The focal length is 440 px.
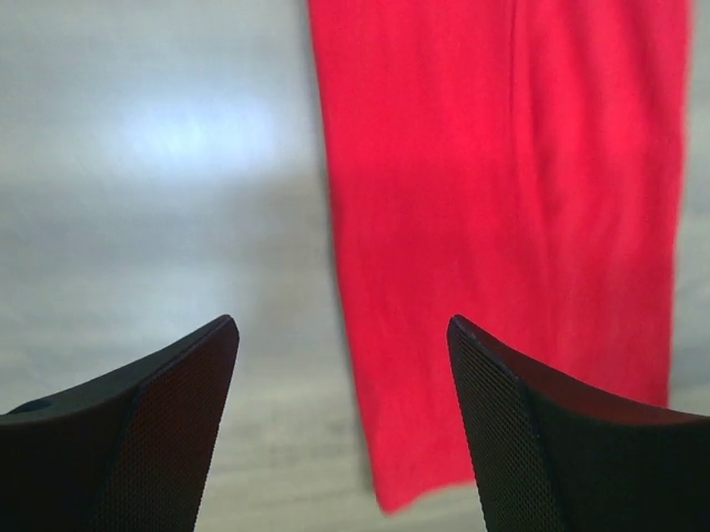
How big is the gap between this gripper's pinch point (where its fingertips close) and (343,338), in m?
0.134

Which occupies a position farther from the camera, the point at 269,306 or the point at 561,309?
the point at 561,309

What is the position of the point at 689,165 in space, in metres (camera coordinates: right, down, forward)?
(0.227, -0.072, 0.294)

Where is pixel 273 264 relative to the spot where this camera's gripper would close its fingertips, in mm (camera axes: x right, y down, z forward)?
(-45, -23, 115)

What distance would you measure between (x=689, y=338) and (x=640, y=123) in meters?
0.167

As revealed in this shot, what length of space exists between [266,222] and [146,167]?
0.072 metres

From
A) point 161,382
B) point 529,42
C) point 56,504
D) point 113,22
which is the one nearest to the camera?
point 56,504

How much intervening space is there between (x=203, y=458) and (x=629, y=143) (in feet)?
1.008

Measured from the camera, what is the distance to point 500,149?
0.266 m

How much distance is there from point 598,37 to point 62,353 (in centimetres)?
37.6

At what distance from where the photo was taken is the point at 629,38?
266mm

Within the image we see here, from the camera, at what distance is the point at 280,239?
26.1cm

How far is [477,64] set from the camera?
252 millimetres

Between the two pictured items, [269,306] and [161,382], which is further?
[269,306]

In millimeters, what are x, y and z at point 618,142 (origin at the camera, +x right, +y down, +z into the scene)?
(171, -85, 282)

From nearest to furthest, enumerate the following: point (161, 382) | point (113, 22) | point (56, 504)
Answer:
point (56, 504) → point (161, 382) → point (113, 22)

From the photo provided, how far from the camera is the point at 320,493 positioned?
0.989ft

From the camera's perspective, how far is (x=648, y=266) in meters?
0.305

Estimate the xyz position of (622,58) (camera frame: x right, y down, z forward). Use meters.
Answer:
(0.165, -0.133, 0.268)

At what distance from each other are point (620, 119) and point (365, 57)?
170mm

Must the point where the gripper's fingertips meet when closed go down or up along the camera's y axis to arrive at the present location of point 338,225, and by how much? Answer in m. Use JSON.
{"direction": "up", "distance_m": 0.046}

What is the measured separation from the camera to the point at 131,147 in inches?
9.40

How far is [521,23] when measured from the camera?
0.251 metres

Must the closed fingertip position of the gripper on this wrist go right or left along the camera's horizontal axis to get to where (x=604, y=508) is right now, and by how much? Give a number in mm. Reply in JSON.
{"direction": "right", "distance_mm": 40}

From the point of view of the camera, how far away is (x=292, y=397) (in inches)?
11.17

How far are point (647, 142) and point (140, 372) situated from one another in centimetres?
32.5
